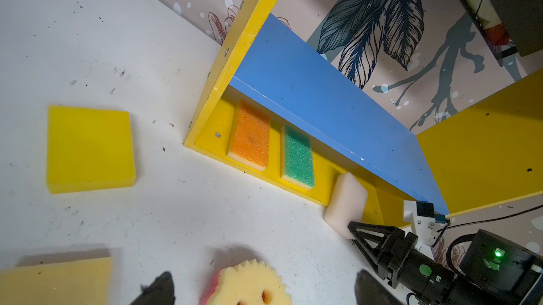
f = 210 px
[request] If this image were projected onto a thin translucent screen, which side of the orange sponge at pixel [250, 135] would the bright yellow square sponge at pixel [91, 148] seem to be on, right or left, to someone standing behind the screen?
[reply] Right.
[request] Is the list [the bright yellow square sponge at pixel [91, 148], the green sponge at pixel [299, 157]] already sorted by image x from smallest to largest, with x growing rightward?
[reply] Yes.
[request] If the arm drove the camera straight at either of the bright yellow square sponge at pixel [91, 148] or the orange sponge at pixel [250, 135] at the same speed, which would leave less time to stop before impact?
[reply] The bright yellow square sponge.
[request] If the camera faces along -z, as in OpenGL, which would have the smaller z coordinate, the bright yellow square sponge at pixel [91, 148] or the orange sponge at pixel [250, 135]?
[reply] The orange sponge.
